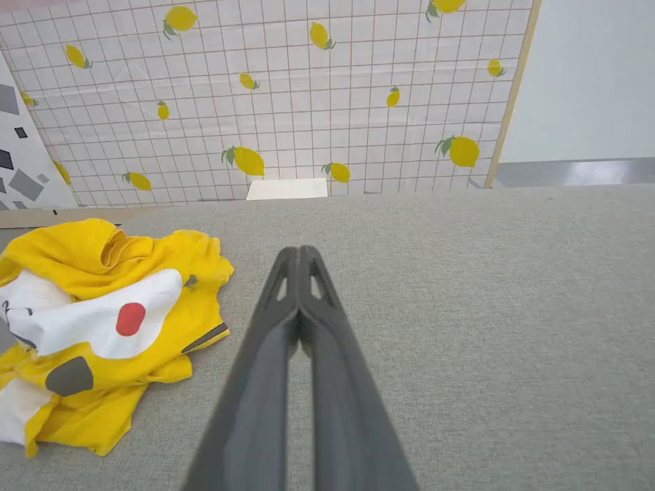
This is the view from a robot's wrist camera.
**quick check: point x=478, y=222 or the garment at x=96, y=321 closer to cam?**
The garment at x=96, y=321.

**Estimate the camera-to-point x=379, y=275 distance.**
32.3 cm.

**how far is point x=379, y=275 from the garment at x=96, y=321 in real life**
23.4 cm.

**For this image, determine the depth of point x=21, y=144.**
84.0 cm.

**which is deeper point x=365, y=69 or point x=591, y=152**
Point x=591, y=152.

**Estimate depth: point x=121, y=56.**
73.2 cm.

